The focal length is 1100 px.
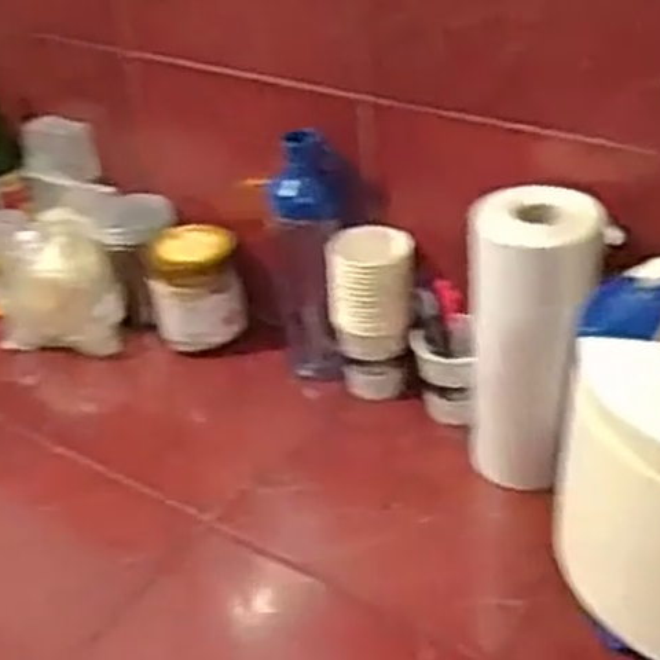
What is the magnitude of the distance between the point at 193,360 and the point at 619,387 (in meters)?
0.59

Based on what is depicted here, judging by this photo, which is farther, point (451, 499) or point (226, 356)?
point (226, 356)

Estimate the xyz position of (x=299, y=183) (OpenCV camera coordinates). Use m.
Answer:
(-0.030, -0.139, 1.042)

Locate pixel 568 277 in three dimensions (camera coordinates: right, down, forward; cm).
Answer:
(18.7, -4.2, 87.2)

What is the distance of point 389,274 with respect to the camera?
1053 mm

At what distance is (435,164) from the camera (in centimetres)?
100.5

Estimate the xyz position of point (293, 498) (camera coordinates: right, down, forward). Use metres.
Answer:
(-0.035, 0.161, 1.041)

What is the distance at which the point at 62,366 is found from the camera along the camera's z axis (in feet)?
4.08

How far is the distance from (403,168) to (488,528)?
1.114ft

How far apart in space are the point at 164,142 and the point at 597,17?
0.52m

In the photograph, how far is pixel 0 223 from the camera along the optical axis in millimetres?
1308

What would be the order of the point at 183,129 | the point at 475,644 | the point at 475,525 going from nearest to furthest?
the point at 475,644 < the point at 475,525 < the point at 183,129

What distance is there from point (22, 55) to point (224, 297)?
0.39m

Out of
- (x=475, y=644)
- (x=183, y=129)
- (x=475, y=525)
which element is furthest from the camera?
(x=183, y=129)

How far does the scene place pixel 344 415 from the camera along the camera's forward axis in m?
1.13

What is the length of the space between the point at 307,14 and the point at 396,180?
0.17 m

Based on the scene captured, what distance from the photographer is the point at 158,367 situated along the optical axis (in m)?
1.23

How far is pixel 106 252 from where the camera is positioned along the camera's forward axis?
3.938 ft

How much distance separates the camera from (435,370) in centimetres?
104.4

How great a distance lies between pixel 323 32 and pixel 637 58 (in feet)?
0.98

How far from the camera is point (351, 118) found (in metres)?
1.03

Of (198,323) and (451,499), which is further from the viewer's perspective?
(198,323)

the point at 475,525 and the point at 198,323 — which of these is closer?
the point at 475,525
